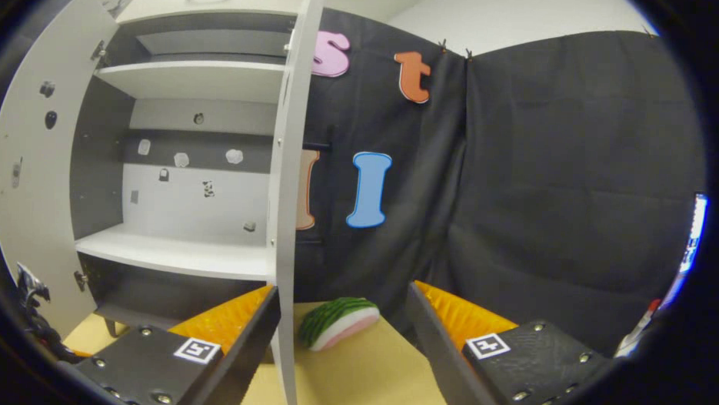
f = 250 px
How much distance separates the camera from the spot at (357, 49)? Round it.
30 in.
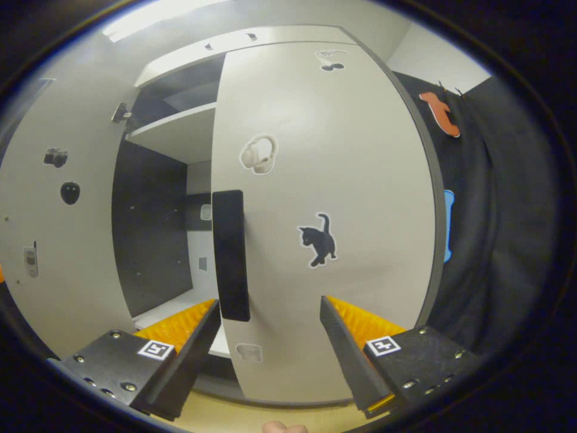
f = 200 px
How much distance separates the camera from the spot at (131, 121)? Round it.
10 in.
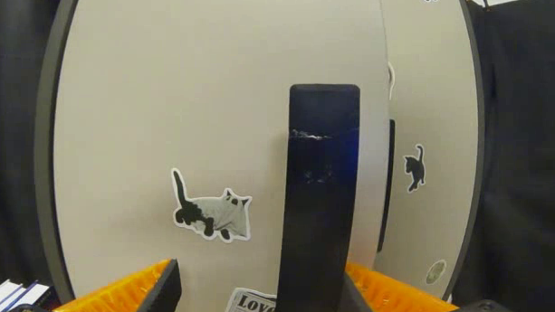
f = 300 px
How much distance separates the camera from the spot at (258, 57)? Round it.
5 in.
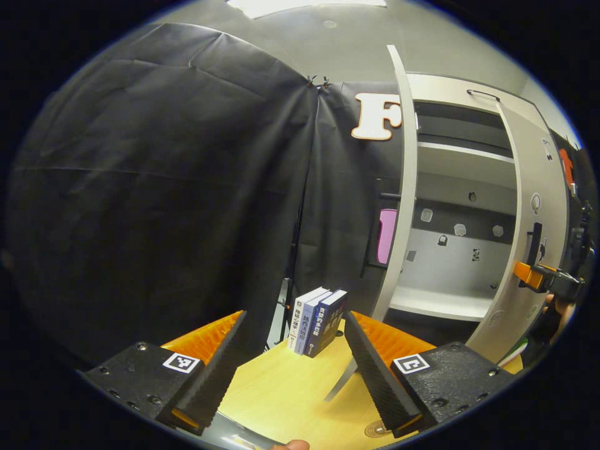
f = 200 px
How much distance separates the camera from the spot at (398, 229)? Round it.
8 in.
